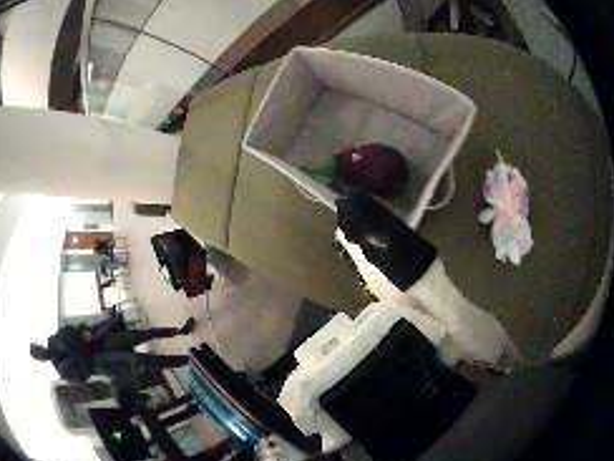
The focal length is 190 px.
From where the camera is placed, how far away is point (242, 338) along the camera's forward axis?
1266 millimetres

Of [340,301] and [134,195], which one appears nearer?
[340,301]

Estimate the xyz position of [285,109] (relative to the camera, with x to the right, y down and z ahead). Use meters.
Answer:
(-0.038, -0.263, 0.367)

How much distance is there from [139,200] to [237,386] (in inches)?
51.57

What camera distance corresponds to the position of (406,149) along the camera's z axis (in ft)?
1.16

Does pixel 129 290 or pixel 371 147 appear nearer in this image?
pixel 371 147

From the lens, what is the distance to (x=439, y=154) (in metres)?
0.32

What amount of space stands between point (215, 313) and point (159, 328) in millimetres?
703

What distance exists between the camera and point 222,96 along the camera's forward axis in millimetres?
656

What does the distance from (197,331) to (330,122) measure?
83.10 inches

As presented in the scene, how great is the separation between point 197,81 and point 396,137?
12.874ft

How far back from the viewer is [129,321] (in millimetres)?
3136

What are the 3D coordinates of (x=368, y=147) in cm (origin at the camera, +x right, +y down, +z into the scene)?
(11.4, -14.4, 32.0)

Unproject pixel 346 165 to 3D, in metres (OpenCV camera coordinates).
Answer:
(0.073, -0.116, 0.334)

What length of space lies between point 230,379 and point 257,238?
0.39 meters

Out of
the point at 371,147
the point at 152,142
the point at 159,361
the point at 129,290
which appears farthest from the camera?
the point at 129,290

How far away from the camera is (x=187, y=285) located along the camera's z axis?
43.57 inches

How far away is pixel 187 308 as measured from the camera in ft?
5.61

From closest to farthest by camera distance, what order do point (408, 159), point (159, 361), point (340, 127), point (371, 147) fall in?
point (371, 147) → point (408, 159) → point (340, 127) → point (159, 361)

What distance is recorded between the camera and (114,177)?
2.338 ft

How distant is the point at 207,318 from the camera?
1.51 metres

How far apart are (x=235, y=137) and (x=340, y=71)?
0.46 metres

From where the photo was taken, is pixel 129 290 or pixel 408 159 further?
pixel 129 290
